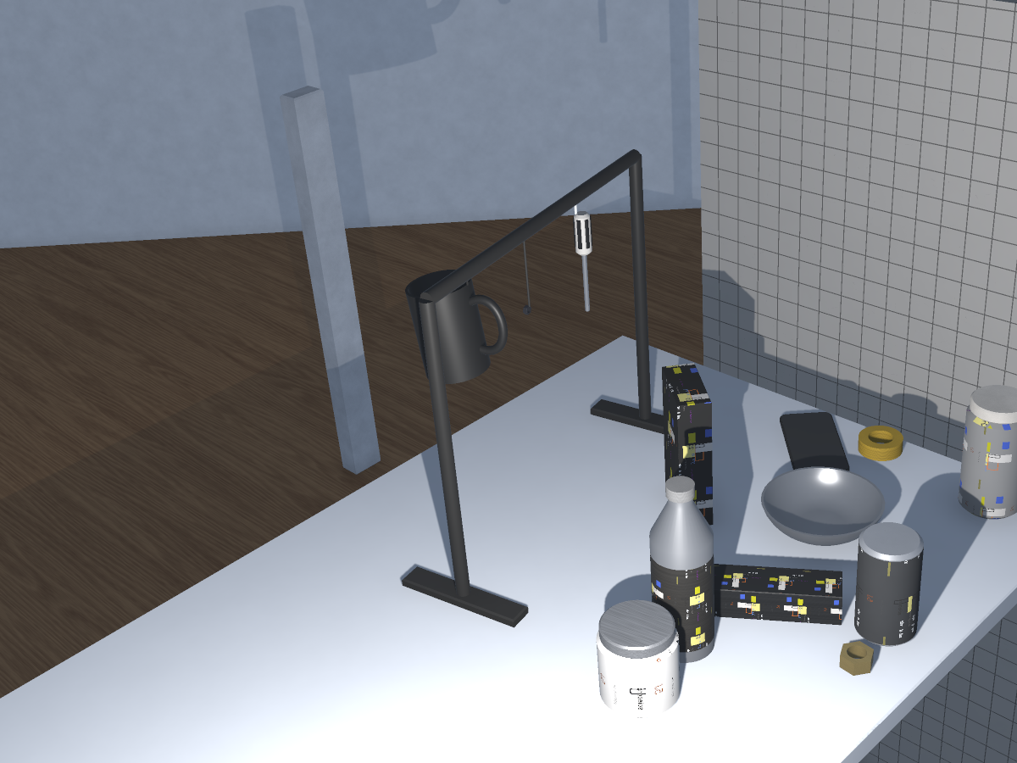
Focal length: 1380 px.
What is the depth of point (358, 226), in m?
4.773
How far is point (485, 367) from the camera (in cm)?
151.1
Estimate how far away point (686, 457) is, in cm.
164.1
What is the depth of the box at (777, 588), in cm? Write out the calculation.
Actual size ~ 5.8 cm
Edges: (776, 620), (779, 567)
Size in the image = sqrt((779 - 776)**2 + (620 - 567)**2) = 53 px
Depth = focal length * actual size / size in the image = 1380 * 5.8 / 53 = 151.0 cm
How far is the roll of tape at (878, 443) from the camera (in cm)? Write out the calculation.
Actual size ~ 5.5 cm
Edges: (858, 443), (902, 443)
Size in the image = 902 - 858 = 44 px
Depth = focal length * actual size / size in the image = 1380 * 5.5 / 44 = 172.5 cm
